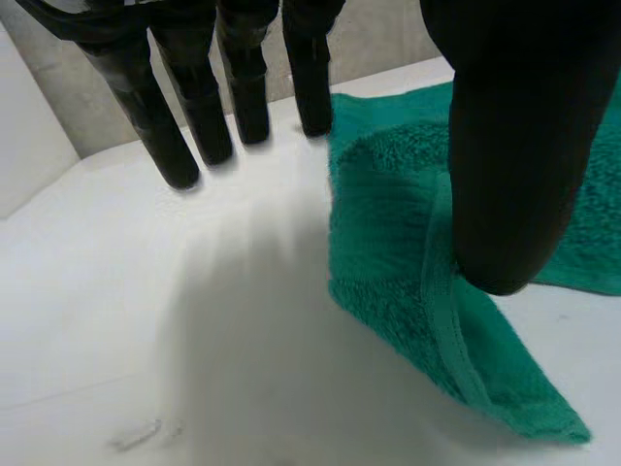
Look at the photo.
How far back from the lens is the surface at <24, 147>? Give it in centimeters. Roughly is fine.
I'd estimate 51 cm.
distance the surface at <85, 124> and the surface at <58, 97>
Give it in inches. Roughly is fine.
Around 2 in.
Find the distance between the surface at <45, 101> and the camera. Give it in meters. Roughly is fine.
The surface at <45, 101> sits about 0.57 m away.
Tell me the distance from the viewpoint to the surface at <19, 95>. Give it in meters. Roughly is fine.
Somewhere near 0.52 m.
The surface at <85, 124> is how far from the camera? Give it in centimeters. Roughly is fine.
62 cm, roughly.
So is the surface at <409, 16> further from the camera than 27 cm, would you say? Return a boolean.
True
